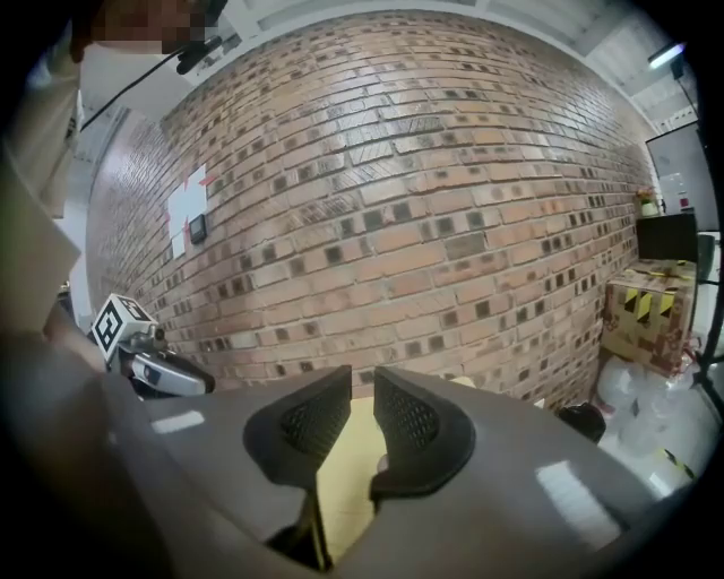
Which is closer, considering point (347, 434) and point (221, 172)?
point (347, 434)

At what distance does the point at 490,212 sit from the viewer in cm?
37.7

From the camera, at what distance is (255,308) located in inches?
18.85

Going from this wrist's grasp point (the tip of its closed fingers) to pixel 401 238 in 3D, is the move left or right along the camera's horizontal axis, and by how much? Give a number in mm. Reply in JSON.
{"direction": "right", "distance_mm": 103}

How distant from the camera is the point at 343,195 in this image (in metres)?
0.412

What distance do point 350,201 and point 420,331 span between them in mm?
387

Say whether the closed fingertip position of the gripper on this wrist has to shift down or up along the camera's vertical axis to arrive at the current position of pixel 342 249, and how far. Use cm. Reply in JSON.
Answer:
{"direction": "up", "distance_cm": 14.1}

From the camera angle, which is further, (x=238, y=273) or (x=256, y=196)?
(x=238, y=273)

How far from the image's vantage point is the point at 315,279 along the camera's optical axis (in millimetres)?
447

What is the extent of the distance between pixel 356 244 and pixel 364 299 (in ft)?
0.460

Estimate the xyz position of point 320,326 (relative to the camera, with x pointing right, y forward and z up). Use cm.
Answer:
(-11.6, 46.2, -11.9)

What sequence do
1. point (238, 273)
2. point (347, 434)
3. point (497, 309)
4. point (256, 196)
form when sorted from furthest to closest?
point (238, 273), point (256, 196), point (497, 309), point (347, 434)

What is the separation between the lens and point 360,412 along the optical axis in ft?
1.385

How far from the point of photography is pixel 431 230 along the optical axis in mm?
401

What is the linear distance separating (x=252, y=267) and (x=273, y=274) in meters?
0.077

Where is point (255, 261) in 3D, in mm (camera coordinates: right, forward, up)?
(-319, 460, 65)

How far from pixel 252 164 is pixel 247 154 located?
0.193 ft

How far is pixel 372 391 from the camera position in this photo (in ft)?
1.547

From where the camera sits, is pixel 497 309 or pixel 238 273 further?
pixel 238 273

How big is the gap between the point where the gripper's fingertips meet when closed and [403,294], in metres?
0.341

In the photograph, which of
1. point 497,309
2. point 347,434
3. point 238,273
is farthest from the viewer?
point 238,273

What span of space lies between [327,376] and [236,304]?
552 mm

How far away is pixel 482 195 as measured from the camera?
1.226 feet

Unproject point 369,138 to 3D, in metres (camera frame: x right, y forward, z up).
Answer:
(0.019, 0.385, 0.397)

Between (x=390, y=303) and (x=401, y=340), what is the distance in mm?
109

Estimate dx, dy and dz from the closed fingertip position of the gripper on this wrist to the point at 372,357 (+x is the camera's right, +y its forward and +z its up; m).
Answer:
(0.036, 0.351, -0.156)

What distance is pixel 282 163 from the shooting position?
1.368 ft
